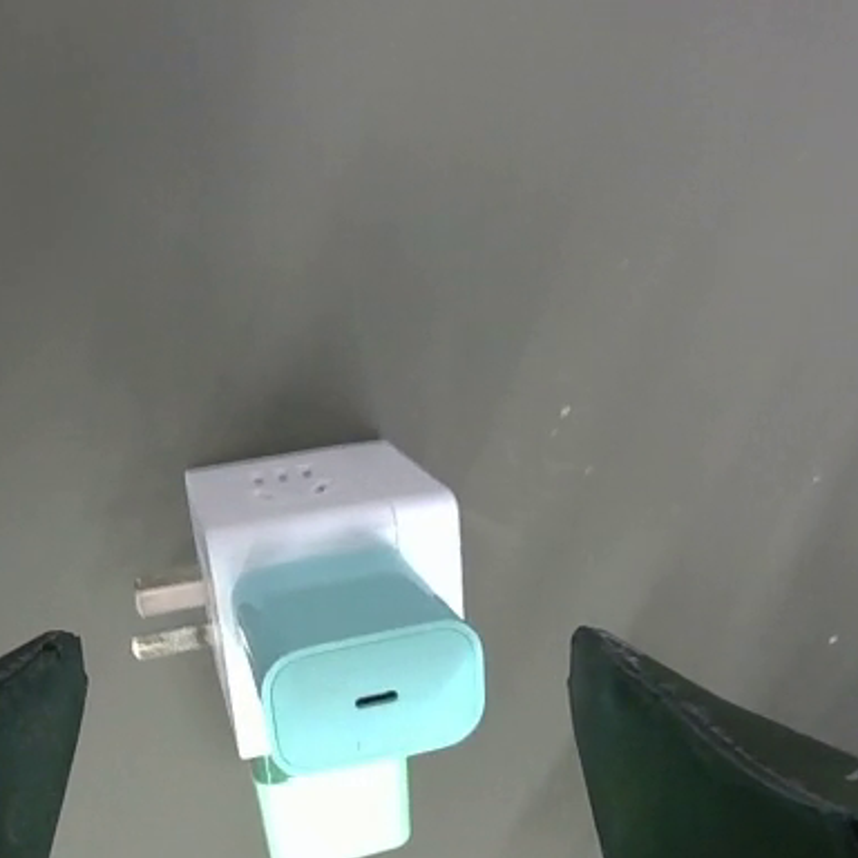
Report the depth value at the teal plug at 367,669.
approximately 15.9 centimeters

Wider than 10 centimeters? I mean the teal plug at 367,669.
no

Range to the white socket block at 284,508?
approximately 19.8 centimeters

